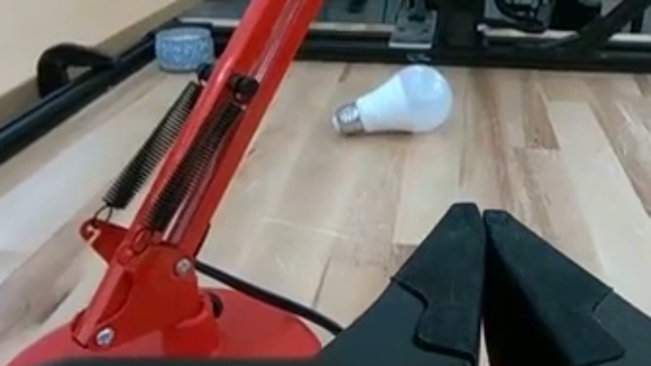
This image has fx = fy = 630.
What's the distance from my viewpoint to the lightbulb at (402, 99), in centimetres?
52.7 centimetres
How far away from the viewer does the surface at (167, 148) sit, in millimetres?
234 millimetres
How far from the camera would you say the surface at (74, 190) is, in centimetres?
46.8 centimetres
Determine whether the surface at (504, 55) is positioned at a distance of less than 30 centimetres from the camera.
nope
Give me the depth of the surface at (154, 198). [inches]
8.8 inches
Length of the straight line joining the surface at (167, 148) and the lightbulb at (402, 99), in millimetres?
323 millimetres
